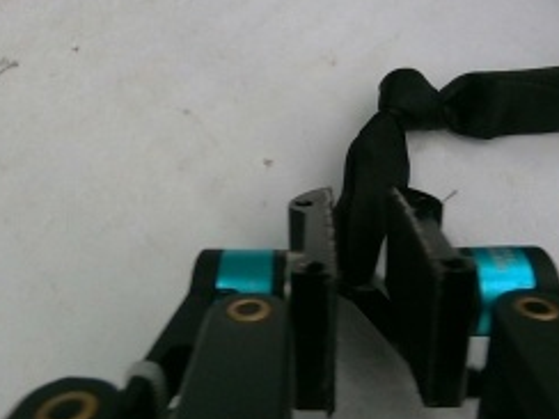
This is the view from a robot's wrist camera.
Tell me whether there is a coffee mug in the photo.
No, there is no coffee mug in the photo.
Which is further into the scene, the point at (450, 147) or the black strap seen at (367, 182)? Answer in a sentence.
When the point at (450, 147) and the black strap seen at (367, 182) are compared by camera distance, the farther is the point at (450, 147).
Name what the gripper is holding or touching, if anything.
Possibly a strip of black fabric between its jaws
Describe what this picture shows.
A black robotic gripper with shiny blue parts is positioned around a knotted strip of black fabric on a whitish surface with a few specks of debris.
